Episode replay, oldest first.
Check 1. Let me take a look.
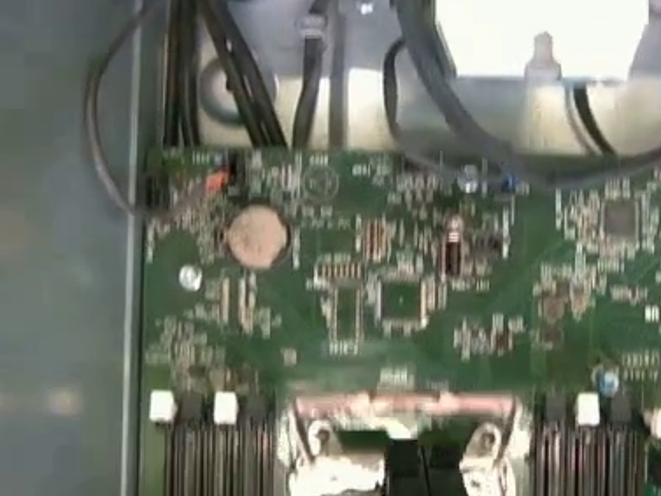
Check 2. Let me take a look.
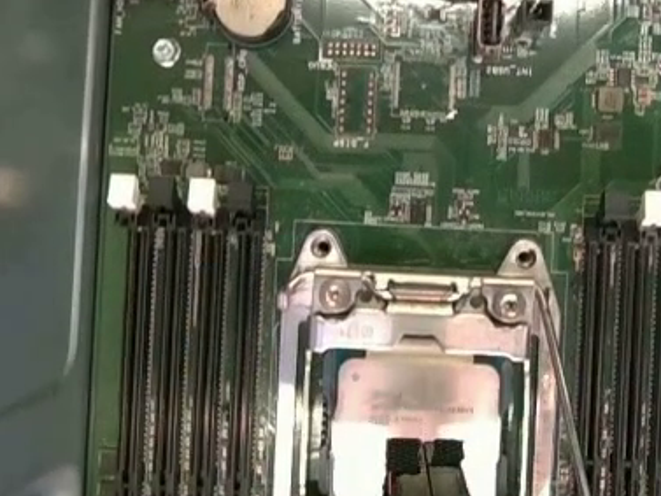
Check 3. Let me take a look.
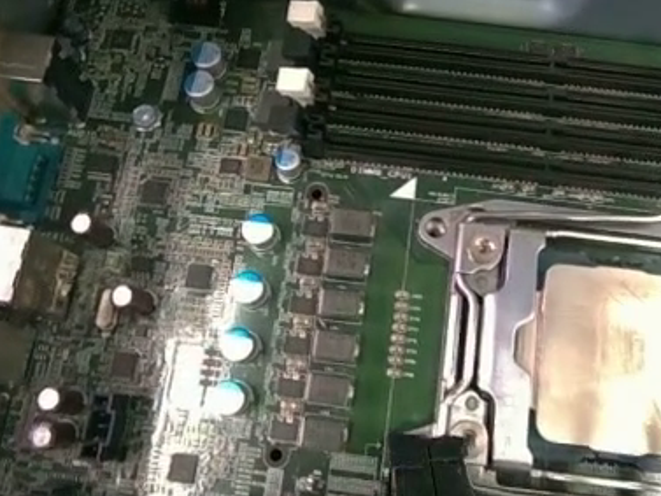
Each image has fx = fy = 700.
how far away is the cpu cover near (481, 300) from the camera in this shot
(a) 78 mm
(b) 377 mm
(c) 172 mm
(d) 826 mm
(c)
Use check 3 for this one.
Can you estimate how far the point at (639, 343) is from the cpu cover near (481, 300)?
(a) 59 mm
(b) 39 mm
(b)
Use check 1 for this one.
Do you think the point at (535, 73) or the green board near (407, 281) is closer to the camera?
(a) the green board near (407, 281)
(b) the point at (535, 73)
(b)
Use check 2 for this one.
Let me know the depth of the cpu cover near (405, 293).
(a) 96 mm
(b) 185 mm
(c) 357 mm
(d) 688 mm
(b)
